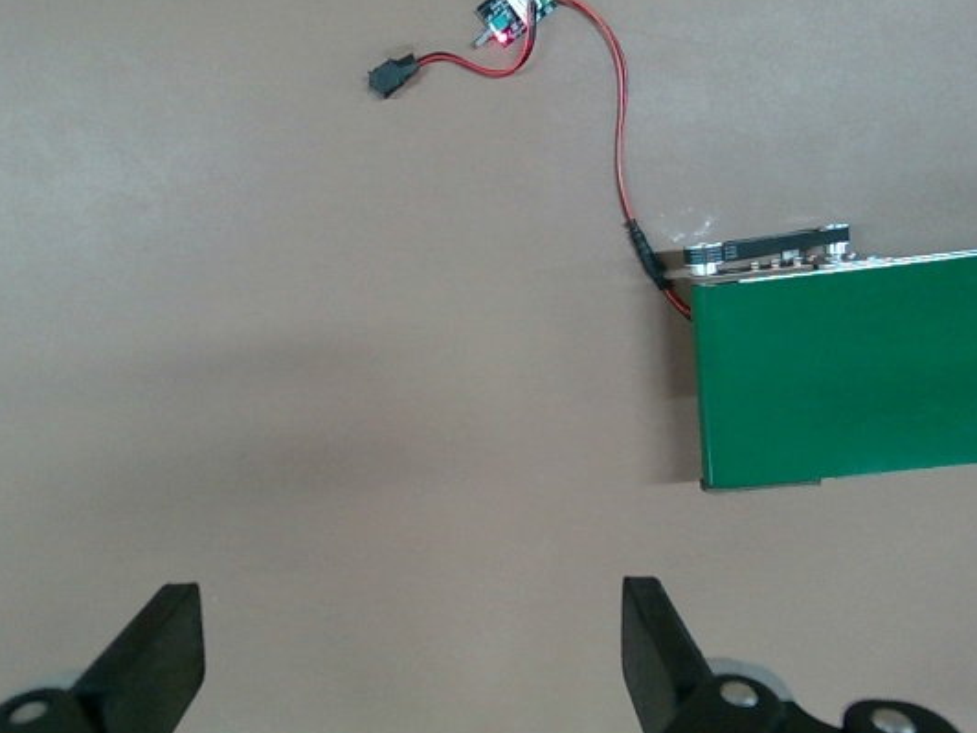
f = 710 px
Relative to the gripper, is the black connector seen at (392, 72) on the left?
yep
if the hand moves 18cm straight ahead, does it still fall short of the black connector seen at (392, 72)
yep
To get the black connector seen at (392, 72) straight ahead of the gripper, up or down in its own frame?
up
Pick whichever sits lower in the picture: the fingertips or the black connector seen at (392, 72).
the fingertips
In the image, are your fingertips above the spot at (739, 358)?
nope
